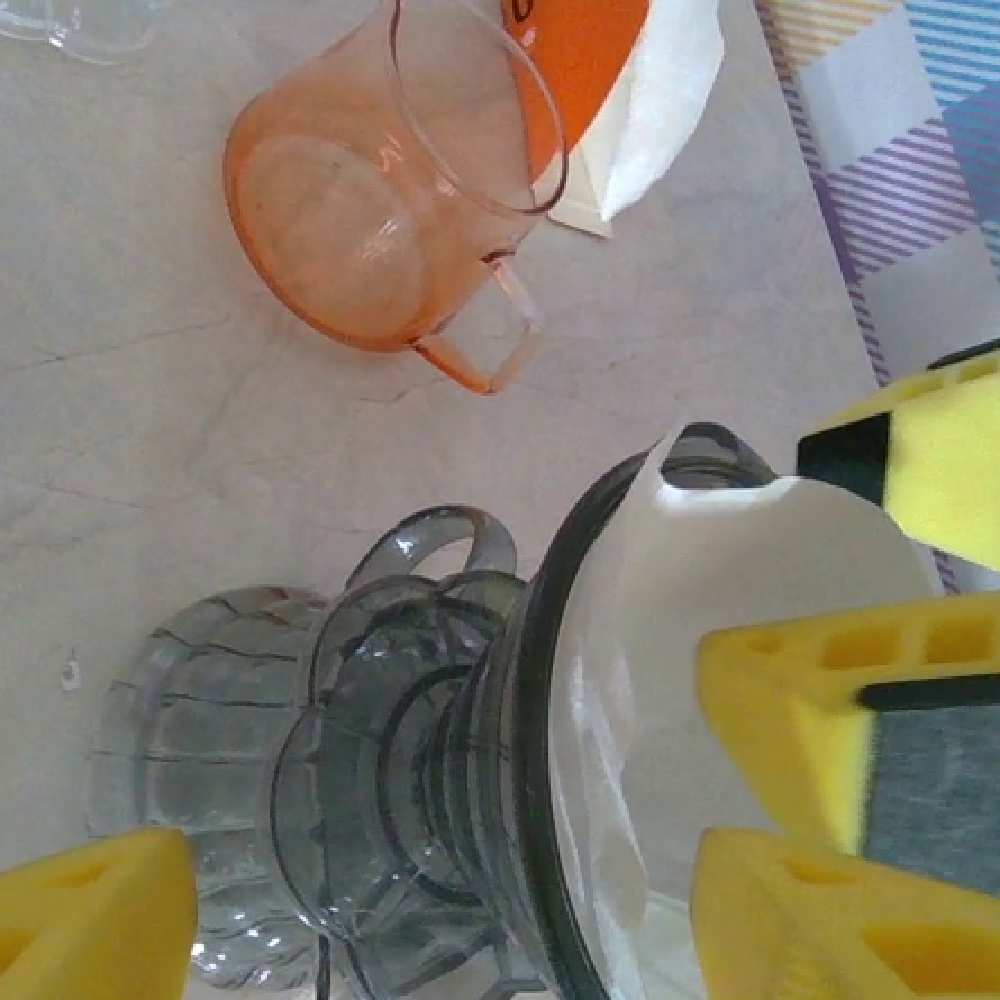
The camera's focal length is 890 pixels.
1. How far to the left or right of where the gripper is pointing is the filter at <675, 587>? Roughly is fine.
3 centimetres right
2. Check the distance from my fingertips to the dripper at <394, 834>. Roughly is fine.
8 centimetres
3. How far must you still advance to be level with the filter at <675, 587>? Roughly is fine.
4 centimetres
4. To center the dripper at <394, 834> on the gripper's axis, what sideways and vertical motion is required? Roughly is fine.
1 centimetre left / 5 centimetres down
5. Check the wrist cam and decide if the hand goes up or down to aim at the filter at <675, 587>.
up
